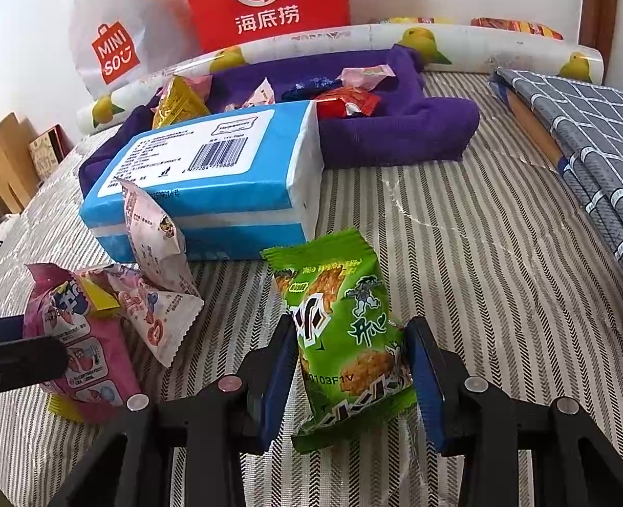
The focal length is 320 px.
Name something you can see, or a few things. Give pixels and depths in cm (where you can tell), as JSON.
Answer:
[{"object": "white Miniso bag", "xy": [111, 28]}, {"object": "green snack bag", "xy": [341, 331], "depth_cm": 9.0}, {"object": "lemon-print roll", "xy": [449, 38], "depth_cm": 29.7}]

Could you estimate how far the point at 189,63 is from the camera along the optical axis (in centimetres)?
36.4

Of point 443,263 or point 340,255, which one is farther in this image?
point 443,263

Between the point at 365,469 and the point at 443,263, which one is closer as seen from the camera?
the point at 365,469

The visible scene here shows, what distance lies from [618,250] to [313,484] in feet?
0.688

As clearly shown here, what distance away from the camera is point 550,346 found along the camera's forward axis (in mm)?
115

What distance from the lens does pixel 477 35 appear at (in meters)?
0.289

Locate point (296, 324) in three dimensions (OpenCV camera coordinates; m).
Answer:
(-0.005, 0.023, 0.101)

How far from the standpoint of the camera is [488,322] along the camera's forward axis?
13.2 centimetres

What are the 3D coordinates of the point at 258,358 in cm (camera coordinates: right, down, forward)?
(-1.7, 3.2, 9.3)

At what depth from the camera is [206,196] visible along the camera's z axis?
0.149m

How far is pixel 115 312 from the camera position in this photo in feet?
0.439

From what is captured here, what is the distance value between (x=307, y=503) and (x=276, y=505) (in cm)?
1.4

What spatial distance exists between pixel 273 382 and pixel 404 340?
1.91 inches

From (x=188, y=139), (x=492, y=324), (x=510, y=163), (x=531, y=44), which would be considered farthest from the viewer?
(x=531, y=44)

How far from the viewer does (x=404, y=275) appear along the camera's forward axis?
0.161 m

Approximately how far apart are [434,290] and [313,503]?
0.117m

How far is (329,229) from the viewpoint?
0.192 metres
